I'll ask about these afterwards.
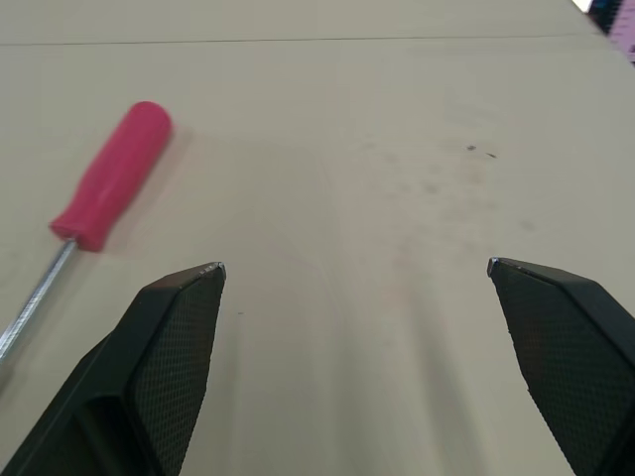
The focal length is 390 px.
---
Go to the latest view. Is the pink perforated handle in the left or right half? Left
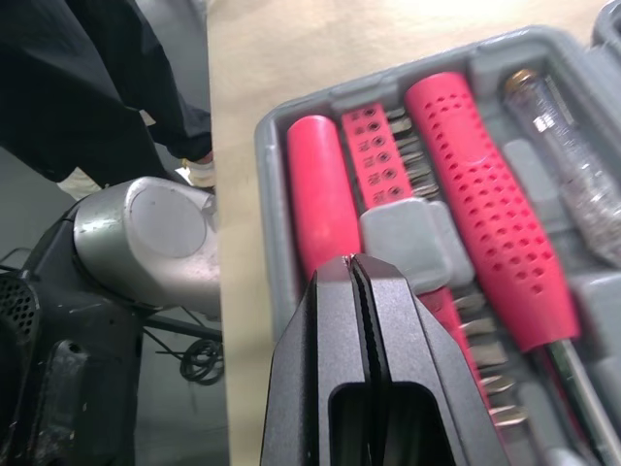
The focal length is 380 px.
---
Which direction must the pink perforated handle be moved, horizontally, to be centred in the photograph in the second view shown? Left
